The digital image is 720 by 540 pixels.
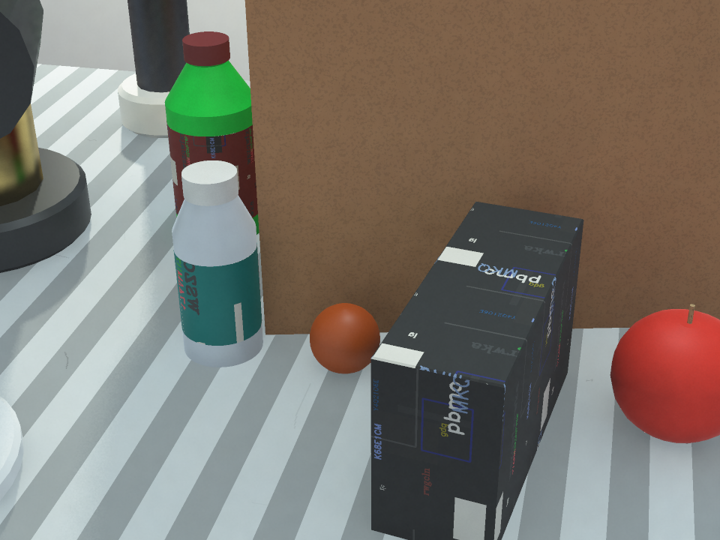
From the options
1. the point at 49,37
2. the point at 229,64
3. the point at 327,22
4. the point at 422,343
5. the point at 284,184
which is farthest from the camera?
the point at 49,37

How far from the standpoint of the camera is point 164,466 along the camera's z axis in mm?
563

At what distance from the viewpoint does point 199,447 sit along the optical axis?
576 mm

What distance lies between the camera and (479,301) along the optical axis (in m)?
0.51

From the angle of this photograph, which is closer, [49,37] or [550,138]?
[550,138]

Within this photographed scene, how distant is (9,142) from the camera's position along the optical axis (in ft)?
2.38

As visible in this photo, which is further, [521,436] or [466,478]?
[521,436]

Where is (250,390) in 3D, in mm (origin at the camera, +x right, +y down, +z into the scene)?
(-61, 67, 618)

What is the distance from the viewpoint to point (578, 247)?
58.0 cm

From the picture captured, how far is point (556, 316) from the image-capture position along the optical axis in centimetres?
54.9

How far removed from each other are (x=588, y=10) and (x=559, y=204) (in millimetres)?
112

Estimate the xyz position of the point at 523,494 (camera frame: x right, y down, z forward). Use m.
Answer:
(0.080, 0.110, 0.543)

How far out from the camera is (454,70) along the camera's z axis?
0.58 metres

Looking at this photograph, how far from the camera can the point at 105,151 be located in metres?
0.90

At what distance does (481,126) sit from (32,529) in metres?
0.31

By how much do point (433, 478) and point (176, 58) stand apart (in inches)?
20.65

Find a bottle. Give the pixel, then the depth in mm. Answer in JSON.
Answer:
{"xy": [217, 268], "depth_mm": 605}
